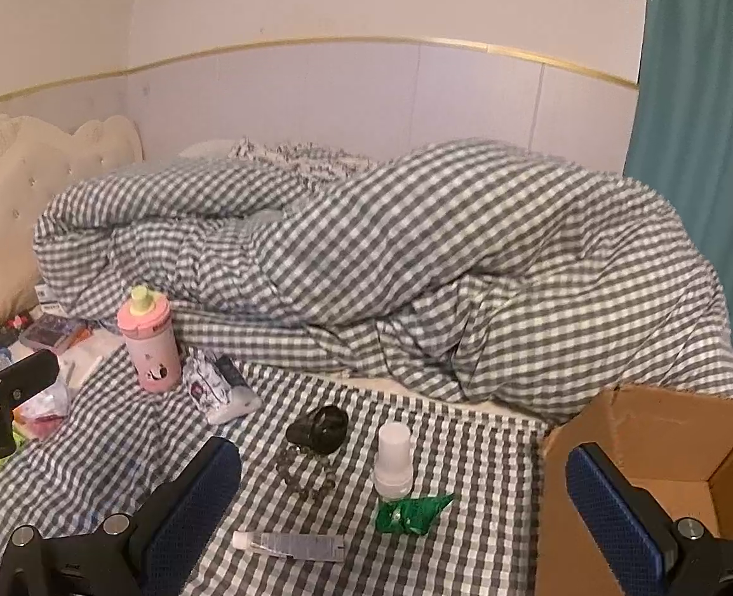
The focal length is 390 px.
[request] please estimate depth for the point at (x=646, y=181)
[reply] It's roughly 108.2 cm from the lens.
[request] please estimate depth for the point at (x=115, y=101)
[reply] It's roughly 137.3 cm from the lens.
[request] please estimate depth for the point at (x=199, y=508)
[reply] It's roughly 8.1 cm from the lens.
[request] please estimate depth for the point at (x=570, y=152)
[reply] It's roughly 109.2 cm from the lens.
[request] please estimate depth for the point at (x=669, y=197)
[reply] It's roughly 107.4 cm from the lens.
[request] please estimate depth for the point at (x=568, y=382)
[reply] It's roughly 43.6 cm from the lens.
